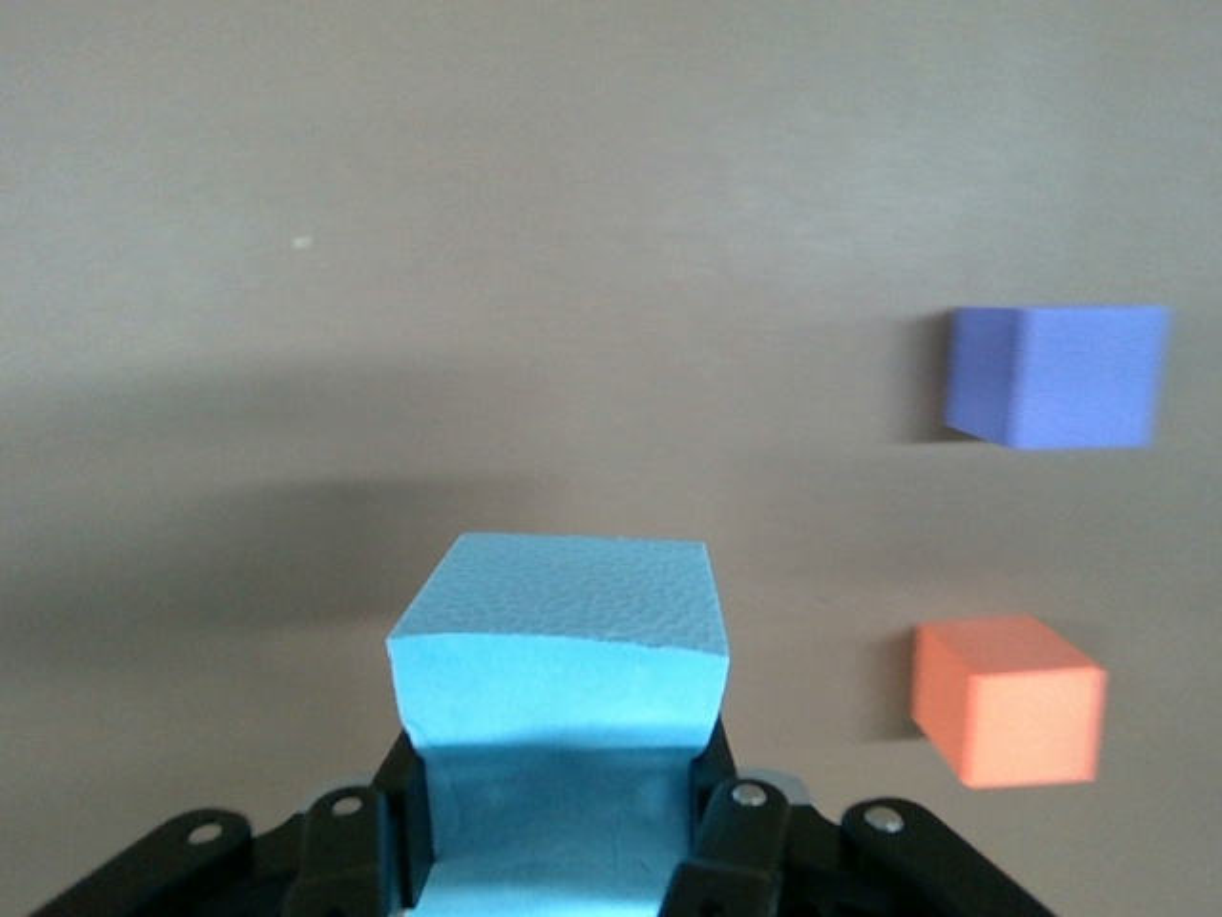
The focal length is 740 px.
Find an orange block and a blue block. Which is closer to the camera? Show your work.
Orange block: at (1005, 702), depth ≈ 34.6 cm
Blue block: at (564, 640), depth ≈ 12.1 cm
Comparison: 12.1 < 34.6
Answer: blue block
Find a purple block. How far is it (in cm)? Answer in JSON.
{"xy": [1054, 375], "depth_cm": 30.4}
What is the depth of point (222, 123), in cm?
32.4
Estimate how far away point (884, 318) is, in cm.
35.8
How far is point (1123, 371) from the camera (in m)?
0.305
